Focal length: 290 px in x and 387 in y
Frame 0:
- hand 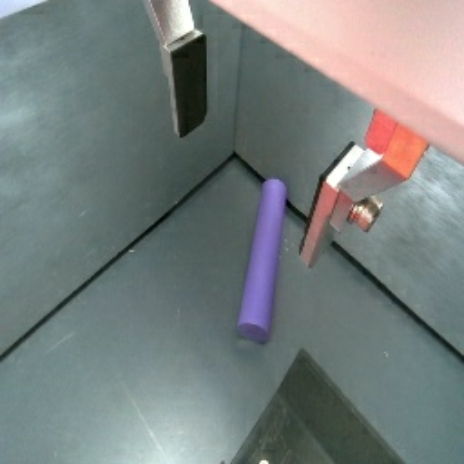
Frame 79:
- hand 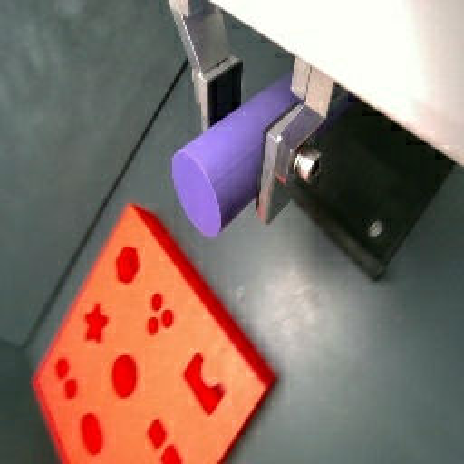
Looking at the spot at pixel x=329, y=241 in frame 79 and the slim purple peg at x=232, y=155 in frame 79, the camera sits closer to the slim purple peg at x=232, y=155 in frame 79.
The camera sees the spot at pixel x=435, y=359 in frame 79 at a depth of 249 mm.
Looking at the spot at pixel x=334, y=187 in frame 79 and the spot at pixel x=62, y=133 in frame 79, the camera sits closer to the spot at pixel x=334, y=187 in frame 79.
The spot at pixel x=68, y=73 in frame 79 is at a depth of 376 mm.
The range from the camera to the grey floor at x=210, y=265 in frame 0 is 336 mm.
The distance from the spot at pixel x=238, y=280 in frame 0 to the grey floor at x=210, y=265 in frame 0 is 35 mm.
